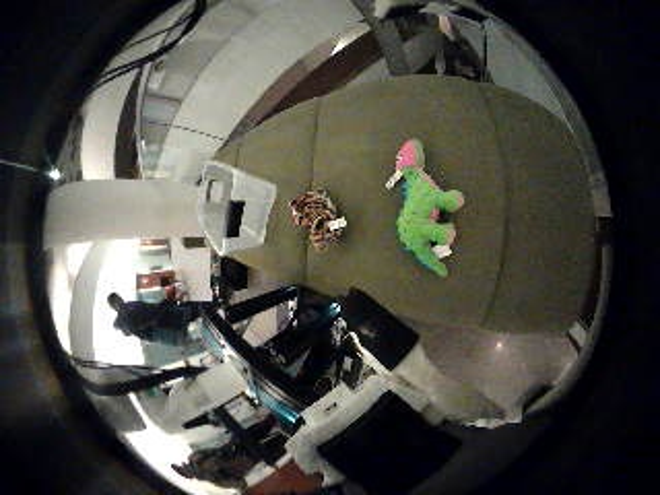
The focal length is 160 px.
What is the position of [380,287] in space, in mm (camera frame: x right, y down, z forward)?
(143, 119, 400)

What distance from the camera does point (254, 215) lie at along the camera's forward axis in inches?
20.17

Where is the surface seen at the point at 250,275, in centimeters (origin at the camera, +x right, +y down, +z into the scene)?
(-81.3, 33.3, 151.4)

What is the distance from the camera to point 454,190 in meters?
0.237

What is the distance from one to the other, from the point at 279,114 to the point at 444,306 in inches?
37.25

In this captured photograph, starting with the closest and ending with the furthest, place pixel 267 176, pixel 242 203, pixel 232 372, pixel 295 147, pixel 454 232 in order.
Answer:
pixel 454 232, pixel 232 372, pixel 242 203, pixel 295 147, pixel 267 176

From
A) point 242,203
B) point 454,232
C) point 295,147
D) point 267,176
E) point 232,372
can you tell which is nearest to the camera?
point 454,232

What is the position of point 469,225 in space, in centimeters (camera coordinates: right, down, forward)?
(32.7, -4.2, 27.7)

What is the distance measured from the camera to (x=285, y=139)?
54.4cm

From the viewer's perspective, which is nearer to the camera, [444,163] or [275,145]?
[444,163]

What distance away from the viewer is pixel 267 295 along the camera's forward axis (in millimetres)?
563

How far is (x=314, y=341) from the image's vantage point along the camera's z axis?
37.7 centimetres

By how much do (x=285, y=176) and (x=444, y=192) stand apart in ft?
1.687

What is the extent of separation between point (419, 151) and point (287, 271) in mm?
553

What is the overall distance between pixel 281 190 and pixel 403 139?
44.6 cm

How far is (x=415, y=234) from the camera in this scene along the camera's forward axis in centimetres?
28.1

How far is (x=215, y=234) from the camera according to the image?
0.576m

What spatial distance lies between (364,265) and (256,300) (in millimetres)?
403

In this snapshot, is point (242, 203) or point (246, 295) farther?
point (246, 295)

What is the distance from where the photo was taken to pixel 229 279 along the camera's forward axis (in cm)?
164.5

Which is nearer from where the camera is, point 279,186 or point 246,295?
point 279,186

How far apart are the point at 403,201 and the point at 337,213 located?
0.185m

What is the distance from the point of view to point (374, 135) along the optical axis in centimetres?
37.4
